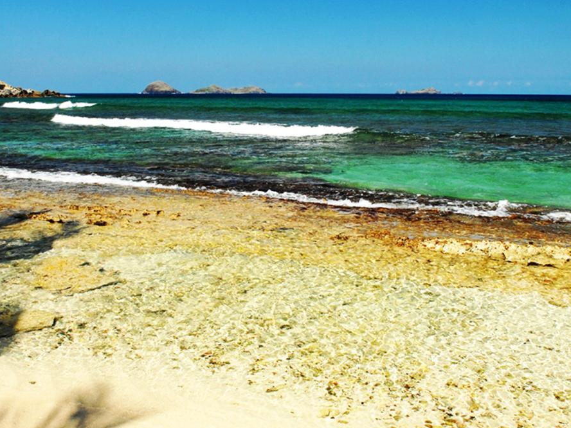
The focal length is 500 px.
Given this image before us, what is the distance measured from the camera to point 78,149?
1923cm

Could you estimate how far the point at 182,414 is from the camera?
11.6 ft

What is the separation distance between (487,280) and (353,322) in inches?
87.7

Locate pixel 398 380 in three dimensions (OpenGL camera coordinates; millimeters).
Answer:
(887, -1307, -4027)

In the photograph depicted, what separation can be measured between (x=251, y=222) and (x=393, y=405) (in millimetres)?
5384

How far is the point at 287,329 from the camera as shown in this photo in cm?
477

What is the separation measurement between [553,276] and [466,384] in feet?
10.5

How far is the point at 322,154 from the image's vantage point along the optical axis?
61.7 feet

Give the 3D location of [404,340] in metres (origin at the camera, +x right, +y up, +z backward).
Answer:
(1.07, -1.15, -4.64)

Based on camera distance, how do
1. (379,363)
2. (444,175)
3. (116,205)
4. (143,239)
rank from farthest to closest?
(444,175) > (116,205) > (143,239) > (379,363)

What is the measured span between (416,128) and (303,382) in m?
27.3

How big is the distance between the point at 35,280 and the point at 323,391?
12.2 ft

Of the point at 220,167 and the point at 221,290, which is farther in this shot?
the point at 220,167

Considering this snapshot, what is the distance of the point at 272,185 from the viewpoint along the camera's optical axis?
12612 mm

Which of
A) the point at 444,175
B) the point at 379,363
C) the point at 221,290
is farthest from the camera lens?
the point at 444,175

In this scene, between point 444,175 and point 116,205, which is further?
point 444,175

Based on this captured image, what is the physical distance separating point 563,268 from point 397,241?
217 centimetres

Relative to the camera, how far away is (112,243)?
7171mm

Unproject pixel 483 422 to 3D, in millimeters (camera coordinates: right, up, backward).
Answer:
(1366, -1443, -3582)

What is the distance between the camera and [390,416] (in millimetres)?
3597

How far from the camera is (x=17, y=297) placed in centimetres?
519

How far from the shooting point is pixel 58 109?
2024 inches

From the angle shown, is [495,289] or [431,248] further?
[431,248]
